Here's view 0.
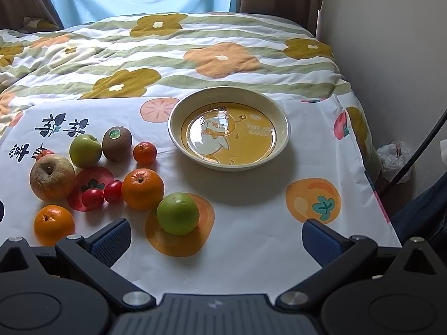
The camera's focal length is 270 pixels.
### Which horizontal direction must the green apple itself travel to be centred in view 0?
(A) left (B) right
(B)

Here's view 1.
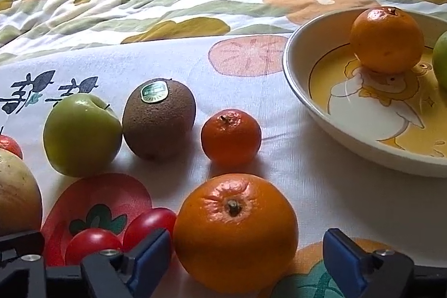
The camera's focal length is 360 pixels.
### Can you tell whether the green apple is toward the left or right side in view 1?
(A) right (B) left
(B)

